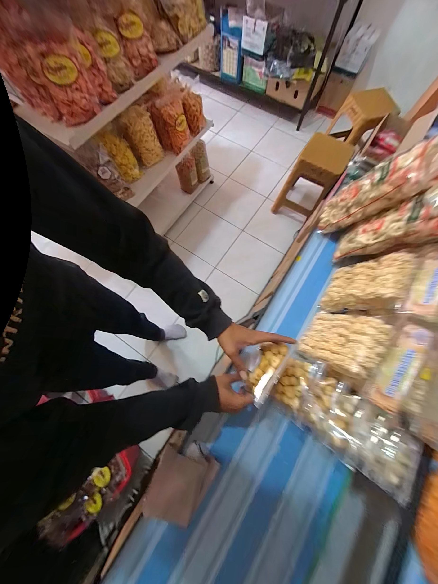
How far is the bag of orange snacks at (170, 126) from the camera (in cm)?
108.5
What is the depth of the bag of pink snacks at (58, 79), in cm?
61.6
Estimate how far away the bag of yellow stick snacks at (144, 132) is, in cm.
102.0
